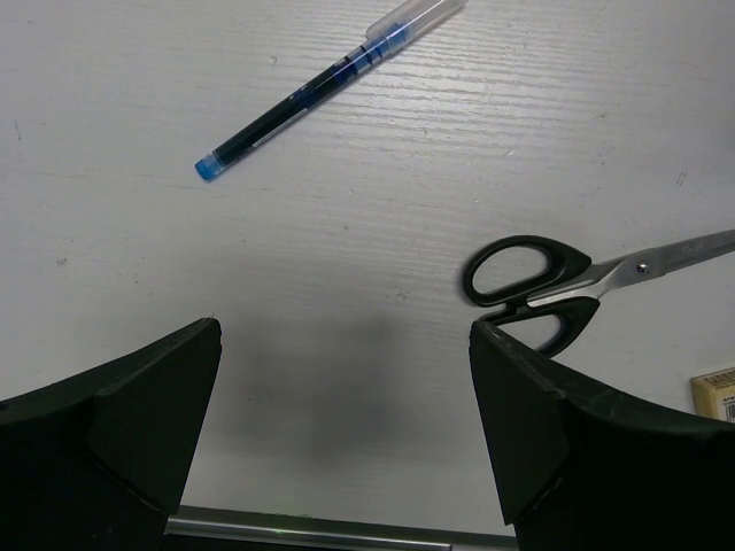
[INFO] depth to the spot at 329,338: 9.0 in
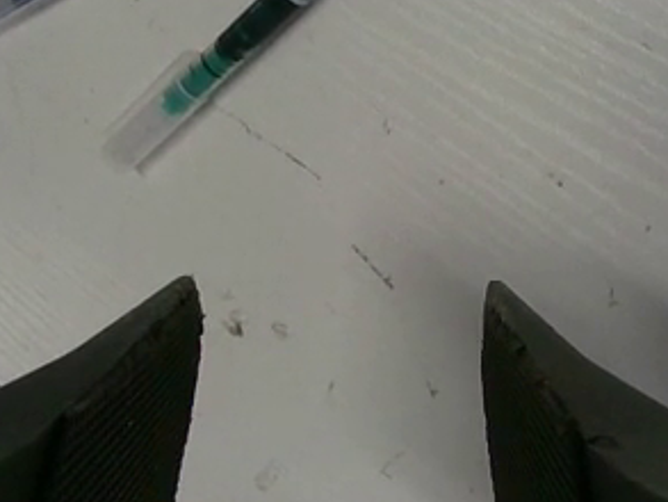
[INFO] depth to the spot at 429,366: 9.6 in
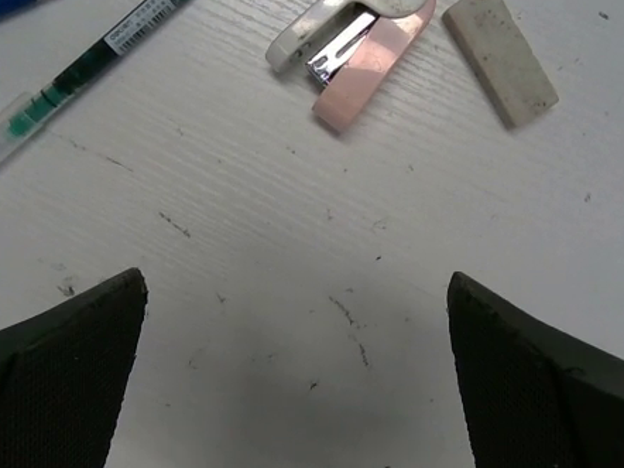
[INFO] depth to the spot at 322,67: 8.1 in
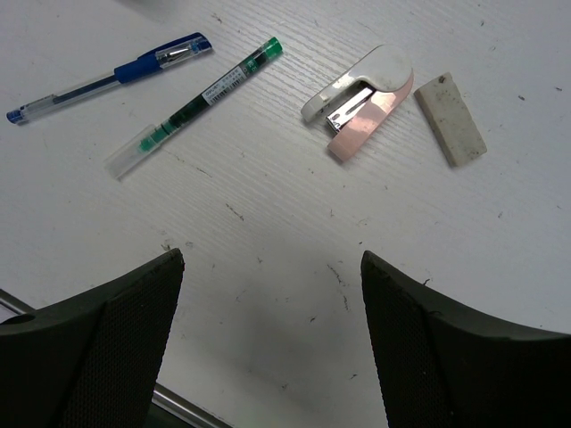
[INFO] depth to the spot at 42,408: 2.6 in
